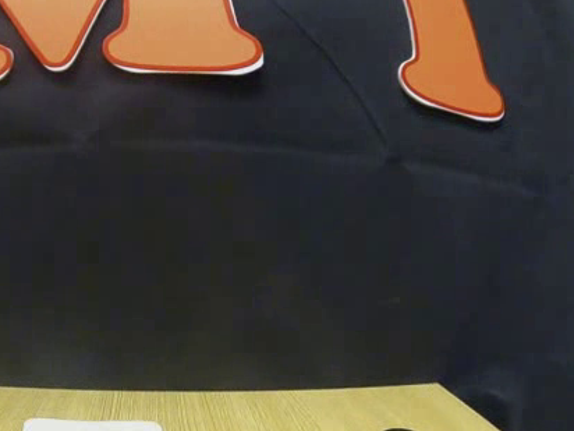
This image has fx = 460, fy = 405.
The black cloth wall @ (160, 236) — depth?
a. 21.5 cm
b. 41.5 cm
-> b.
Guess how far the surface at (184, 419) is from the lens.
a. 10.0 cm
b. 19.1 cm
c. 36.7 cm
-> c.
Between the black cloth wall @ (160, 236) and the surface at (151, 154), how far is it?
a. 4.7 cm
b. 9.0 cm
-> b.
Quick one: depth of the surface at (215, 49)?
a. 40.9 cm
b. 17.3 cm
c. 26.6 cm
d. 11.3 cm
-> a.
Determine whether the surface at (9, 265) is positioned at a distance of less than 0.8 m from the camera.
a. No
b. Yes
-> b.
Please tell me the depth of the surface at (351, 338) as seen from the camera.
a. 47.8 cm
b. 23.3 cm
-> a.
